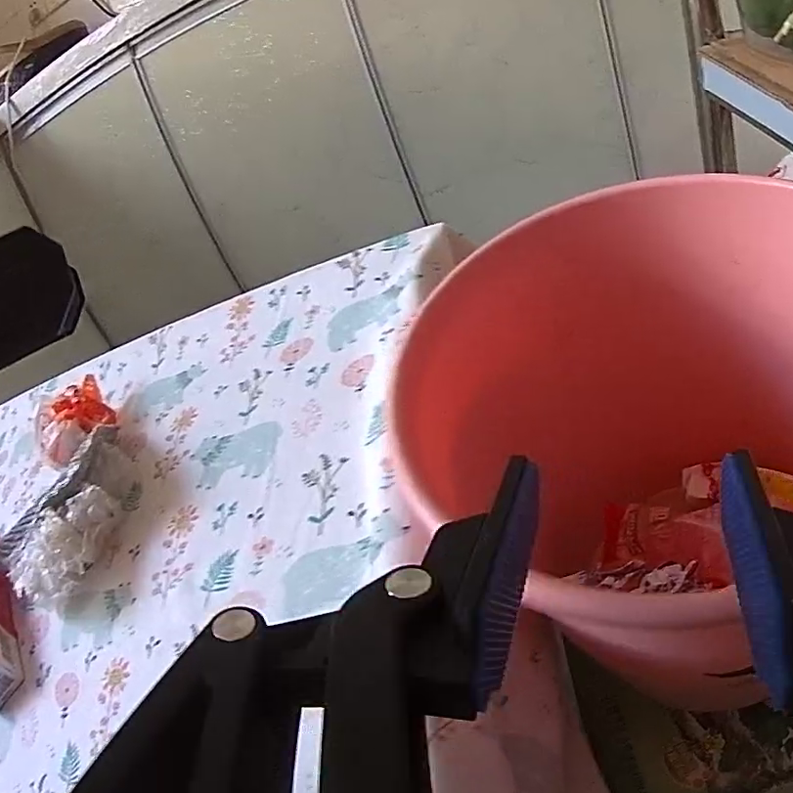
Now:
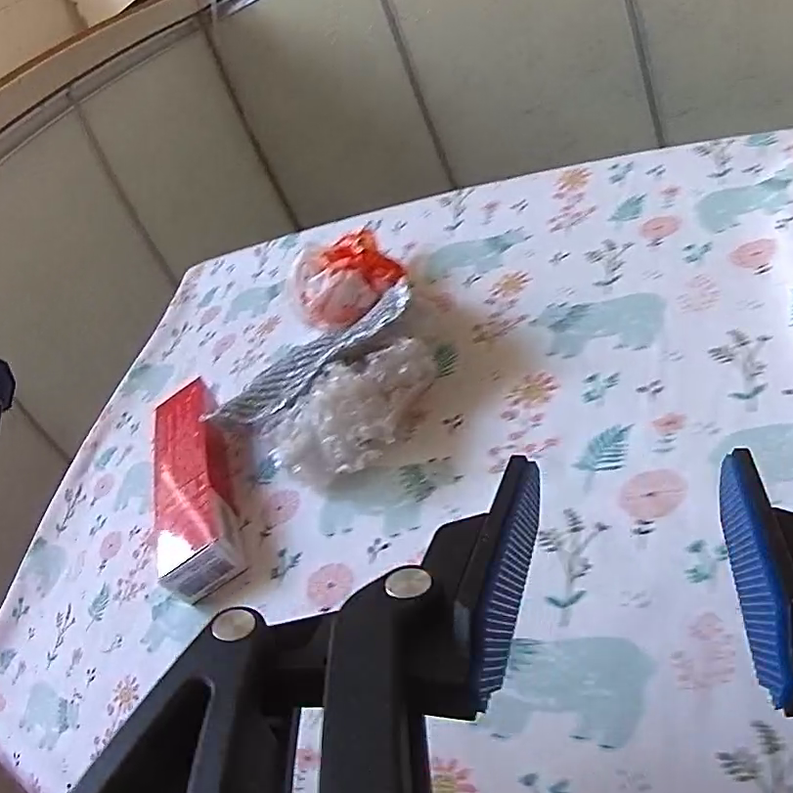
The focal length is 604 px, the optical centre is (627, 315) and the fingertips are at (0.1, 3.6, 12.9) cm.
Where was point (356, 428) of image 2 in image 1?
[59, 563]
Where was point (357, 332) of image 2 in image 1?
[58, 482]
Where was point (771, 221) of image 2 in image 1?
[378, 334]
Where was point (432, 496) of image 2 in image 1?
[119, 616]
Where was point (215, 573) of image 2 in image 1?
[2, 685]
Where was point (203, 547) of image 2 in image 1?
out of view
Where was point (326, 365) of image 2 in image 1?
[41, 510]
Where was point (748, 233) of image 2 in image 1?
[359, 349]
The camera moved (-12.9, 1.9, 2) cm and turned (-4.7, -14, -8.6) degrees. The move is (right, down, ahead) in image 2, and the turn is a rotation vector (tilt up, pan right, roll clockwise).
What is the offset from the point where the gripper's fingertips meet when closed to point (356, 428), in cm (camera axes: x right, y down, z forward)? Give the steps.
Match in image 1: (59, 563)
Lens distortion: too large to triangulate
Depth ≈ 22.3 cm
Right of the camera ≈ -11.0 cm
Down from the camera ≈ 4.6 cm
From the fingertips = (right, down, depth) − fingertips = (-11.0, 4.6, 22.3) − (0.1, 3.6, 12.9) = (-11.1, 1.0, 9.4) cm
Between the fingers? no
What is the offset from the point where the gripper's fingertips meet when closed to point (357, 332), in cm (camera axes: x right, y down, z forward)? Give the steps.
Match in image 1: (58, 482)
Lens distortion: too large to triangulate
Depth ≈ 25.3 cm
Right of the camera ≈ -12.2 cm
Down from the camera ≈ 0.8 cm
From the fingertips = (right, down, depth) − fingertips = (-12.2, 0.8, 25.3) − (0.1, 3.6, 12.9) = (-12.3, -2.8, 12.4) cm
Between the fingers? no
